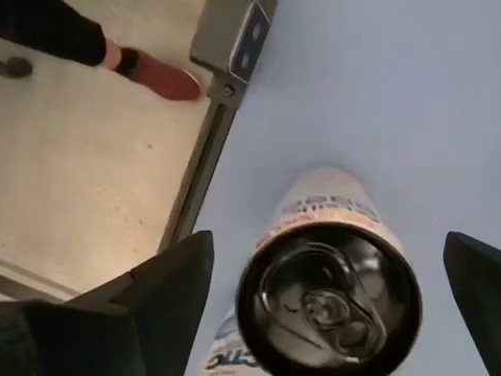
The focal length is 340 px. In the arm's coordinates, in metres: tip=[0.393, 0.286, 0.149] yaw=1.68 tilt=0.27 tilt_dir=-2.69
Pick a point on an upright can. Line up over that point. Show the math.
Upright can: at (327, 290)
Going straight down, the gripper lands at: (335, 248)
Error right in the picture ≈ -0.002 m
Error up in the picture ≈ -0.010 m
Picture right, in the arm's axes = (cos(yaw), sin(yaw)) = (cos(1.68), sin(1.68)) = (-0.109, 0.994)
Picture up, in the arm's axes = (-sin(yaw), cos(yaw)) = (-0.994, -0.109)
Move = error right * picture right + error up * picture up = -0.002 * (-0.109, 0.994) + (-0.010) * (-0.994, -0.109) = (0.010, -0.001) m
New position = tip + move = (0.393, 0.286) + (0.010, -0.001) = (0.403, 0.285) m
Distance to move = sqrt(0.010^2 + (-0.001)^2) = 0.010 m
Lined up to begin with (within 0.02 m)? 0.010 < 0.02, so yes
